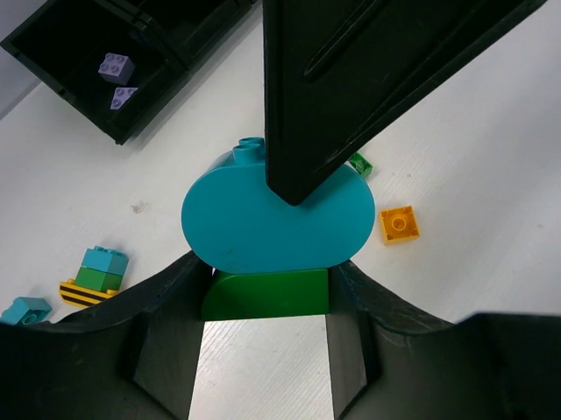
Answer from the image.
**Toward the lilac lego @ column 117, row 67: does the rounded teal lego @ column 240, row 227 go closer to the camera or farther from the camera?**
farther

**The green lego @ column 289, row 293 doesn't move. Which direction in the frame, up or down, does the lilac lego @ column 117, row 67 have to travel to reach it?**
down

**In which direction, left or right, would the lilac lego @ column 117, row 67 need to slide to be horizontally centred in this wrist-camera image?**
right

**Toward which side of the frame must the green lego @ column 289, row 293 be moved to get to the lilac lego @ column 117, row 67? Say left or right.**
left

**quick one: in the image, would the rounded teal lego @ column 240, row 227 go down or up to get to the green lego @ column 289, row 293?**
down

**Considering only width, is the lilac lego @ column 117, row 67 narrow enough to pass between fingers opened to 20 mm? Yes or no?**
no

